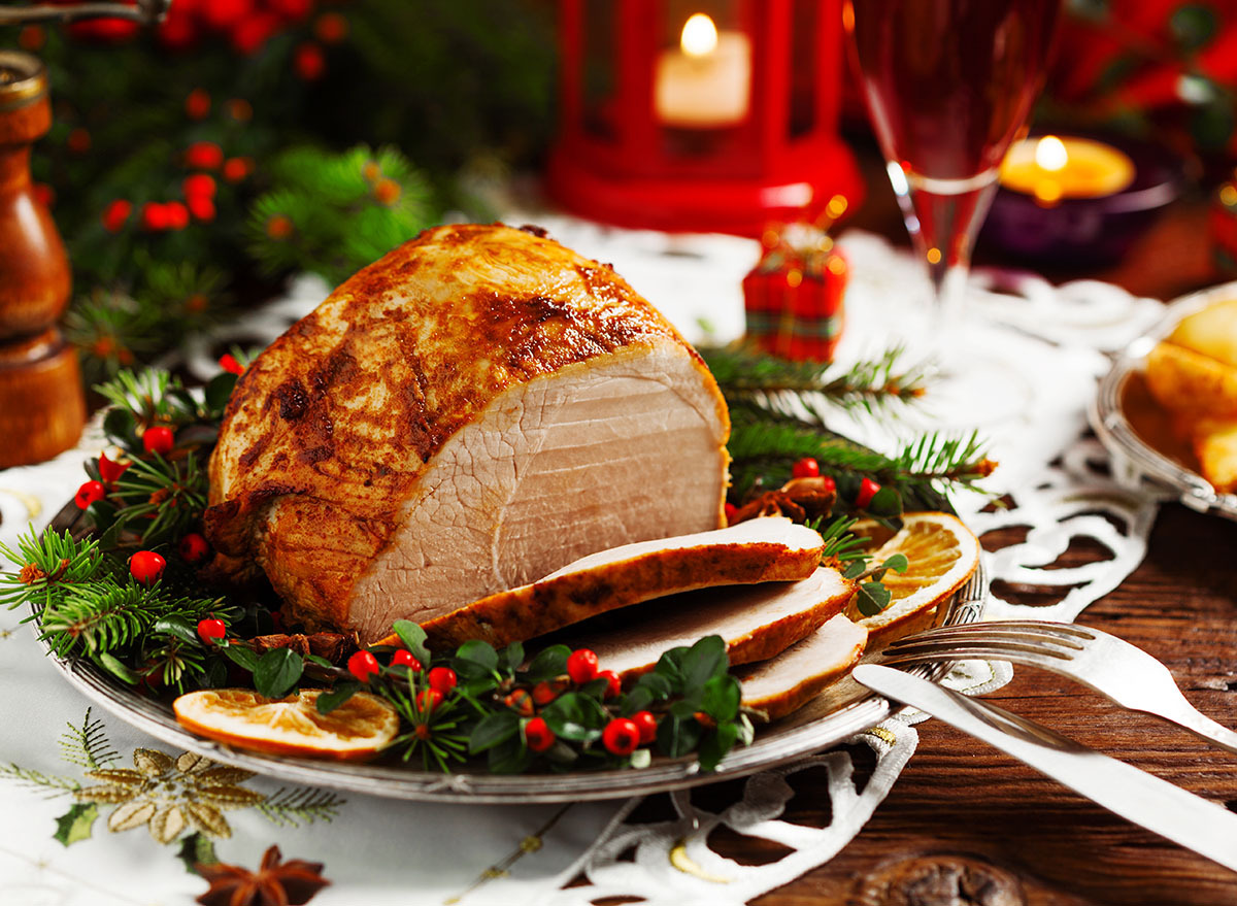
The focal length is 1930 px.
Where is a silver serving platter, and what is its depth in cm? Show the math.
Location: (534, 789)
Edge pixels: (81, 692), (942, 670)
Size in pixels = √((942 − 81)² + (692 − 670)²) = 861 px
Physical size ≈ 26.5 cm
Distance from the camera = focal length × physical size ÷ size in pixels = 1930 × 26.5 ÷ 861 = 59.4 cm
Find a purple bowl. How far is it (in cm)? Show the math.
Location: (1083, 215)
Edge pixels: (984, 247), (1180, 176)
Size in pixels = √((1180 − 984)² + (247 − 176)²) = 208 px
Physical size ≈ 11.5 cm
Distance from the camera = focal length × physical size ÷ size in pixels = 1930 × 11.5 ÷ 208 = 106.7 cm
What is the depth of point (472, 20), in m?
1.170
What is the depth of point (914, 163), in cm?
87.1
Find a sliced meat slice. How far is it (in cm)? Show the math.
Location: (636, 580)
Edge pixels: (383, 640), (817, 536)
Size in pixels = √((817 − 383)² + (640 − 536)²) = 446 px
Physical size ≈ 15.0 cm
Distance from the camera = focal length × physical size ÷ size in pixels = 1930 × 15.0 ÷ 446 = 64.9 cm
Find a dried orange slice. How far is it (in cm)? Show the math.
Location: (291, 722)
Edge pixels: (172, 707), (395, 732)
Size in pixels = √((395 − 172)² + (732 − 707)²) = 224 px
Physical size ≈ 7.0 cm
Distance from the camera = focal length × physical size ÷ size in pixels = 1930 × 7.0 ÷ 224 = 60.3 cm
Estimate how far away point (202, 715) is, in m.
0.603
